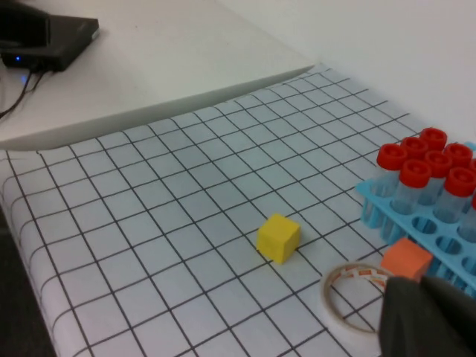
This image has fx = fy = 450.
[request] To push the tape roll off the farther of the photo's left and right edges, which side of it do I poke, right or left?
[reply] right
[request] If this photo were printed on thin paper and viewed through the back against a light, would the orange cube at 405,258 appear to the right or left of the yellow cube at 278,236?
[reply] left
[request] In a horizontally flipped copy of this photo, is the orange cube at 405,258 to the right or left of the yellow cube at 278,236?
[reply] left
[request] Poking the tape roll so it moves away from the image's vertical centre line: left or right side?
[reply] left
